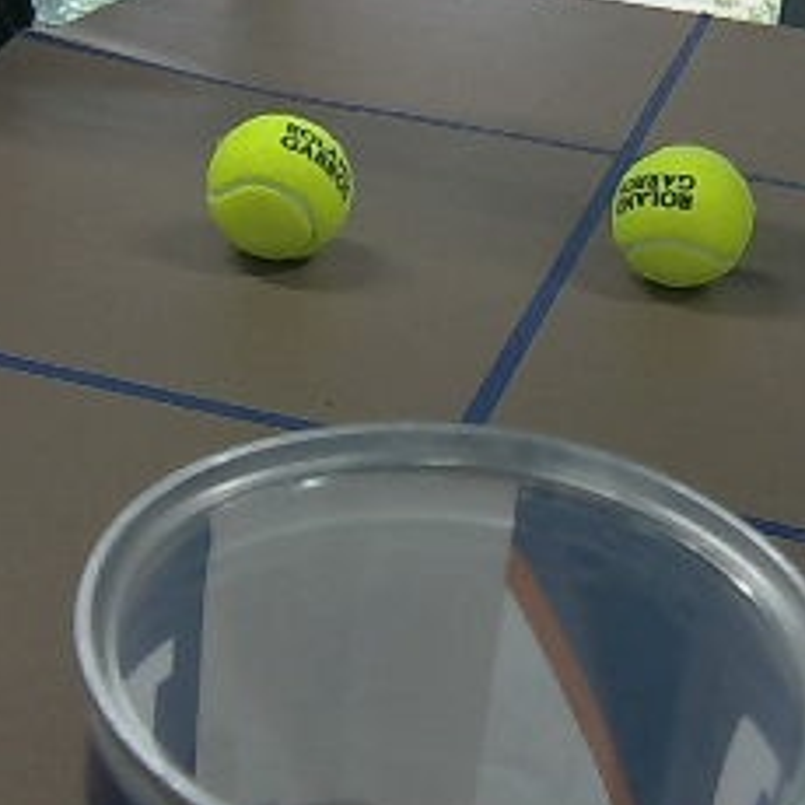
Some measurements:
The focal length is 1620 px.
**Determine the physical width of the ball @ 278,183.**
Approx. 2.6 inches.

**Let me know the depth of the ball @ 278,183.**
Approx. 29.2 inches.

